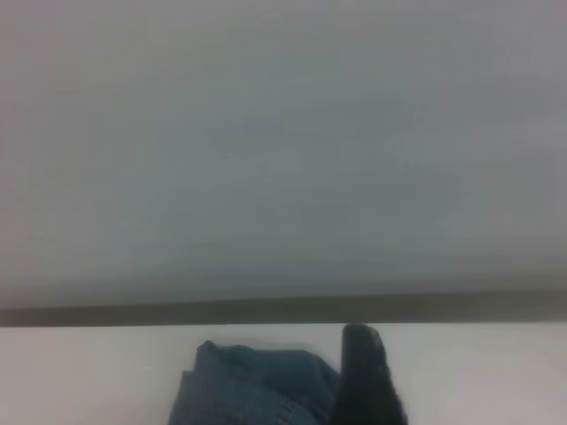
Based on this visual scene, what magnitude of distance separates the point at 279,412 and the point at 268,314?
0.146m

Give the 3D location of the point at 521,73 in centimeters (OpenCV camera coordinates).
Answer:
(20.1, -12.0, 45.1)

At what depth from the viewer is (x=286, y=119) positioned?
20.50 inches

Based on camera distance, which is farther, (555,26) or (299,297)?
(299,297)

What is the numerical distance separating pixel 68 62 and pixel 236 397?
0.401 m

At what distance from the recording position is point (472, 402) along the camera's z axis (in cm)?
56.1

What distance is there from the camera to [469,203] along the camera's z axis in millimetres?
564

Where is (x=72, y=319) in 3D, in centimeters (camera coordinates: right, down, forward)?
(-30.7, 15.0, 80.5)

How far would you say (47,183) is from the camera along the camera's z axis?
64.1 centimetres

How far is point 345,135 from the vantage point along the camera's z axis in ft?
1.722

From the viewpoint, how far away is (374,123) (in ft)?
1.672

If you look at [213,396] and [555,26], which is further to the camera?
[213,396]

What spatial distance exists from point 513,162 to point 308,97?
20.5 centimetres

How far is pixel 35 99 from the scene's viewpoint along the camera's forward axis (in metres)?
0.552

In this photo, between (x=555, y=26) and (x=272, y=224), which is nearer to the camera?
(x=555, y=26)

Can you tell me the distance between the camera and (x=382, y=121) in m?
0.507

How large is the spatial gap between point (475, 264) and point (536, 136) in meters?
0.185

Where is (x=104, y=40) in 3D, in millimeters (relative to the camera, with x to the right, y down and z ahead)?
(-158, -161, 492)

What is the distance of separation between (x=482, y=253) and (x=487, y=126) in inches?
7.02

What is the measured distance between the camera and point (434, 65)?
458 millimetres

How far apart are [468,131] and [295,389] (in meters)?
0.334
